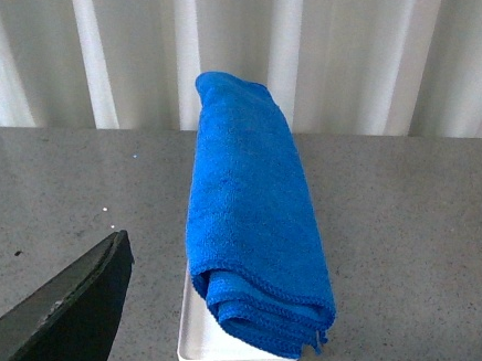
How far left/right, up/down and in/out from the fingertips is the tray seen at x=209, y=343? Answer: Go 56 millimetres to the left, 269 millimetres down and 178 millimetres forward.
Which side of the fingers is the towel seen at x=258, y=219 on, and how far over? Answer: 12 millimetres to the left, approximately.
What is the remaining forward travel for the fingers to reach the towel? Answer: Roughly 179 millimetres ahead of the tips.
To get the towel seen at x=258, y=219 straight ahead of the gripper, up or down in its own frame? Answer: In the end effector's frame, the vertical direction toward the towel seen at x=258, y=219 is down.
